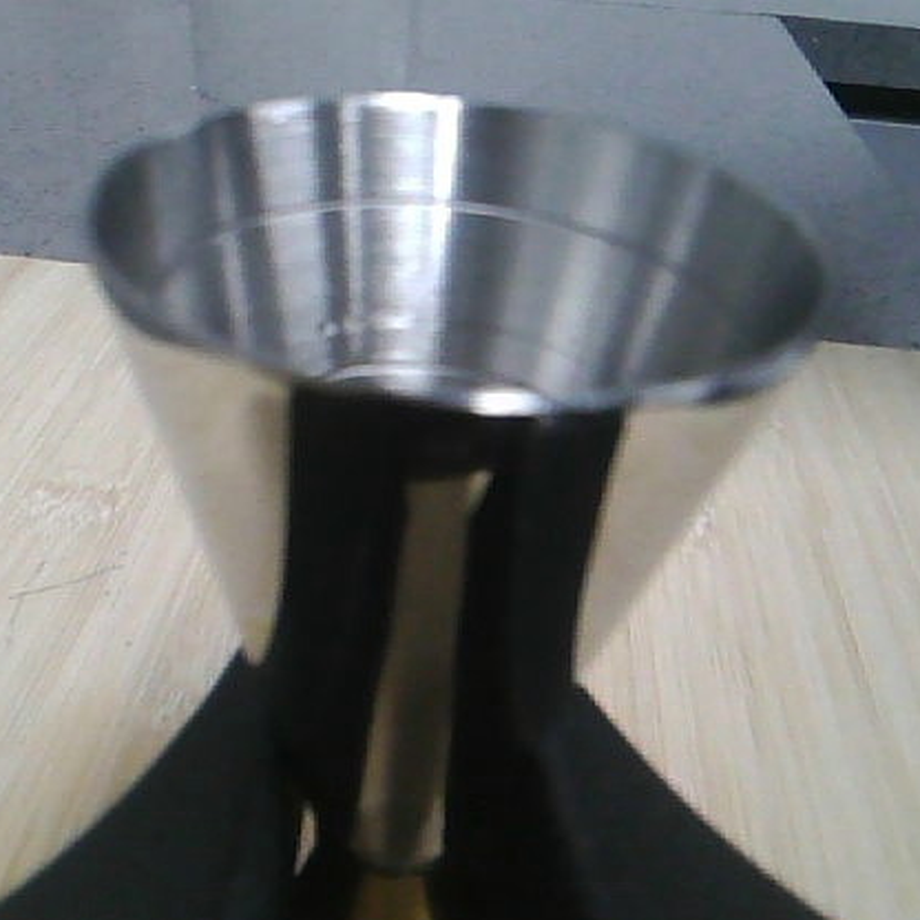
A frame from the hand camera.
### How far left or right, up or down, and forward or back must the fingertips move to reach the jigger seen at column 421, row 317 (centimeters)? Round it. Return JSON. Count right and down and forward as positive.
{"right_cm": 0, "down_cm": -4, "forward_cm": -1}

